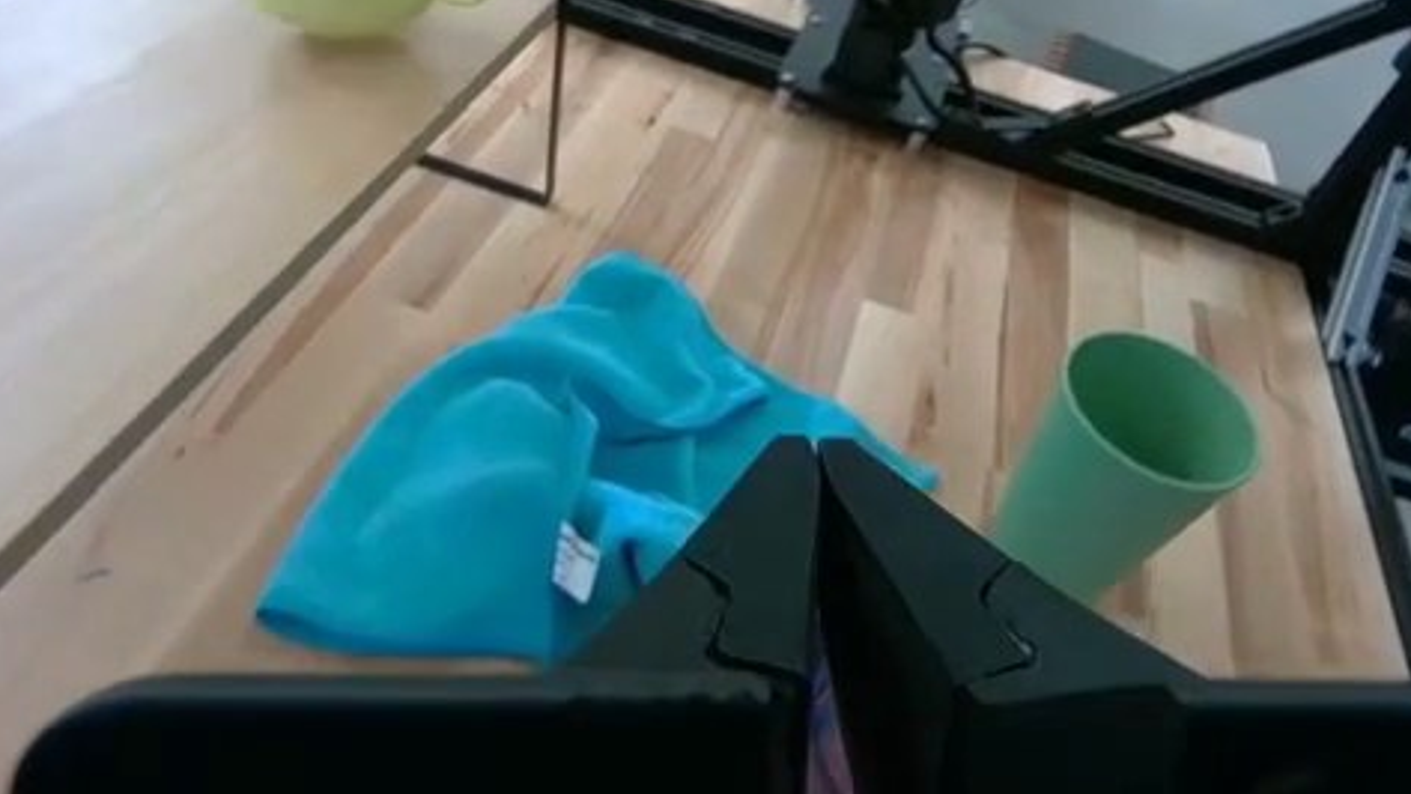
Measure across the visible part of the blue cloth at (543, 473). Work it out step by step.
True size ~ 25.7 cm
Endpoints: (261, 602), (764, 374)
Size in pixels = sqrt((764 - 261)**2 + (602 - 374)**2) = 552 px
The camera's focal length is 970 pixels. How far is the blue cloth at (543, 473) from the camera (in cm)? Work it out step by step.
Distance = focal length * true size / size in pixels = 970 * 25.7 / 552 = 45.2 cm
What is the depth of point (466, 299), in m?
0.534
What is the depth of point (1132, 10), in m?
3.108
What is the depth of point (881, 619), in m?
0.075
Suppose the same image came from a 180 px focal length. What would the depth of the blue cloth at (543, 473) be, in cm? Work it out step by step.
Distance = focal length * true size / size in pixels = 180 * 25.7 / 552 = 8.4 cm
